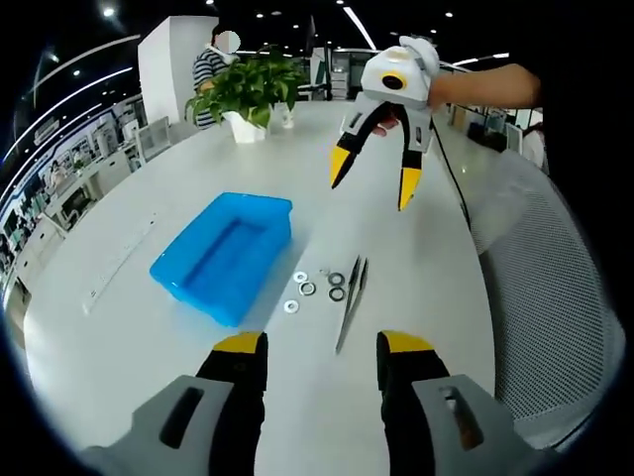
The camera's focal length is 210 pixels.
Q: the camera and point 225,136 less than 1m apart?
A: yes
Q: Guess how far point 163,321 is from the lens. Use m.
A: about 0.186m
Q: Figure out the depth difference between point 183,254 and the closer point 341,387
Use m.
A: about 0.080m
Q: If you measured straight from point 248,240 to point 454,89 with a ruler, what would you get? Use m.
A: about 0.371m
